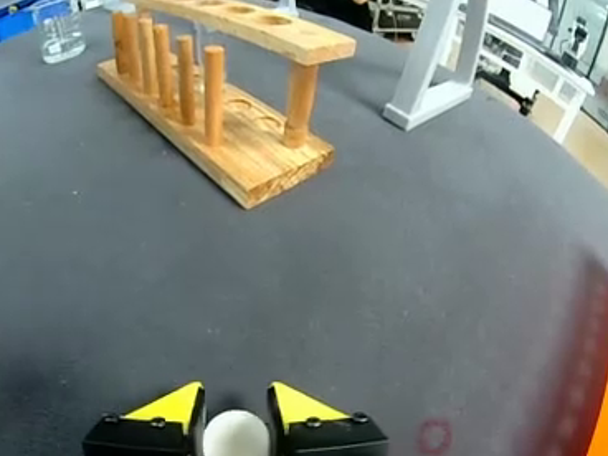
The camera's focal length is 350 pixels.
| farther from lens, the small white round stopper at pixel x=235, y=443 or point x=50, y=319 | Point x=50, y=319 |
| range to point x=235, y=202 | 18.8 cm |
| nearest to cam (point x=106, y=235|point x=114, y=7) | Point x=106, y=235 |
| farther object (point x=156, y=336 | point x=190, y=235) | Point x=190, y=235 |
| distance camera to point x=276, y=268 | 16.4 cm |
| point x=276, y=268 to point x=156, y=336 dist | 6.4 cm |
